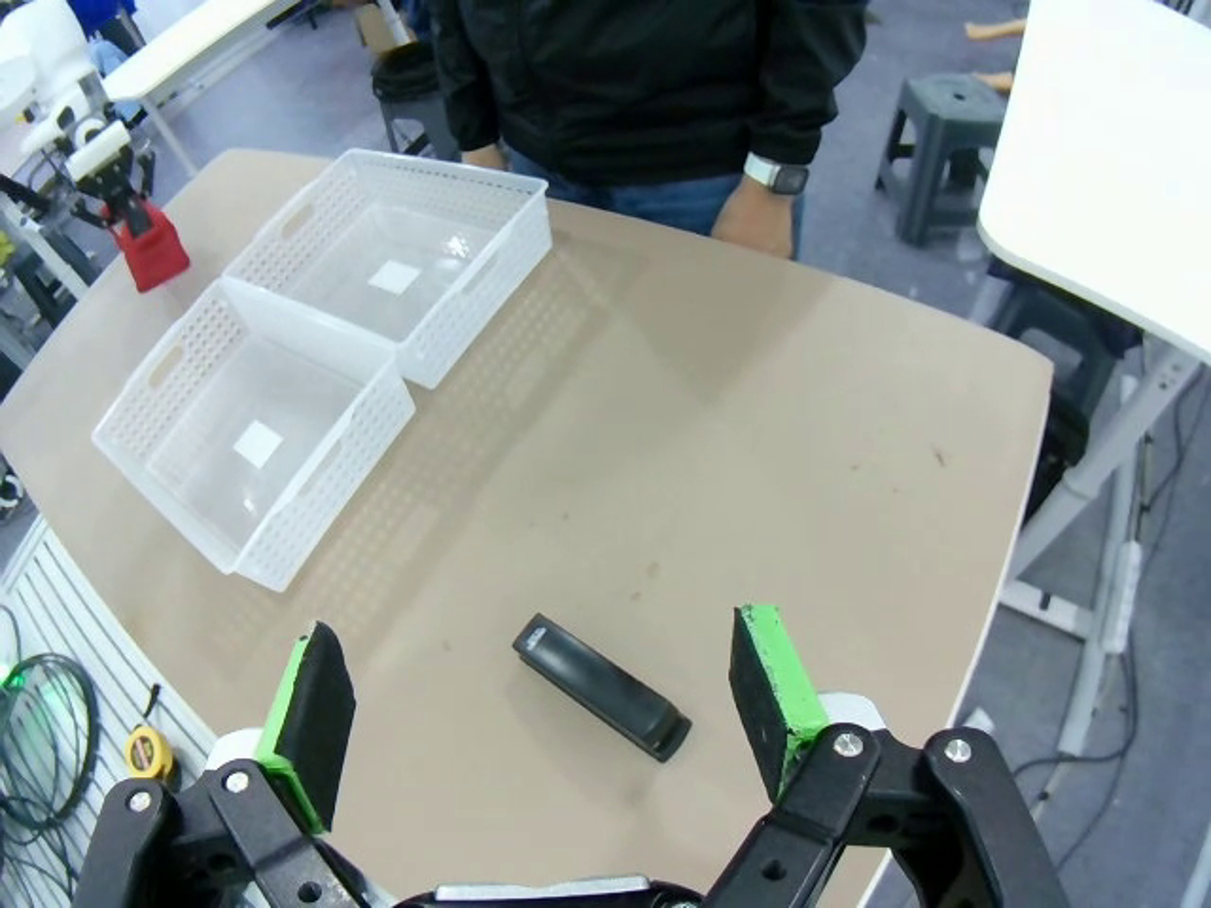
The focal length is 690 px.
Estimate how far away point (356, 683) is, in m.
0.454
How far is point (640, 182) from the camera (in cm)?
69.9
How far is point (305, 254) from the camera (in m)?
0.685
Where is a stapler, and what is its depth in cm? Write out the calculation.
Pixel: (596, 685)
Edge pixels: (522, 628), (680, 743)
Apparent size = sqrt((680 - 522)**2 + (743 - 628)**2) = 195 px
Actual size ~ 11.9 cm
Depth = focal length * actual size / apparent size = 690 * 11.9 / 195 = 42.1 cm
